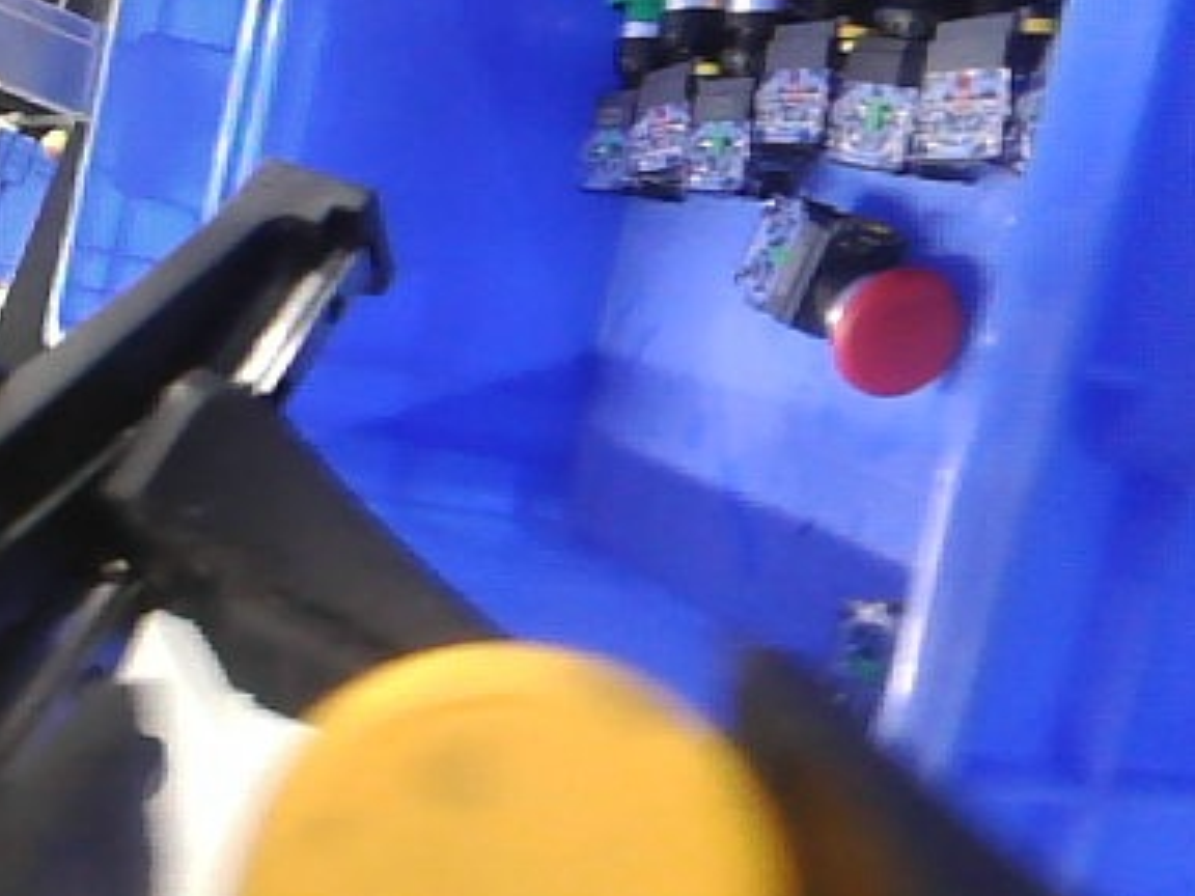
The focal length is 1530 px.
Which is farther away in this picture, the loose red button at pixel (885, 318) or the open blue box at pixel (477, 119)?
The open blue box
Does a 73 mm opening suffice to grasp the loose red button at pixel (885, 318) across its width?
Yes
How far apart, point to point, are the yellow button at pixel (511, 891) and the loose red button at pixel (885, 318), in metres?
0.356 m
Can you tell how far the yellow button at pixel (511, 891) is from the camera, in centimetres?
9.9 cm
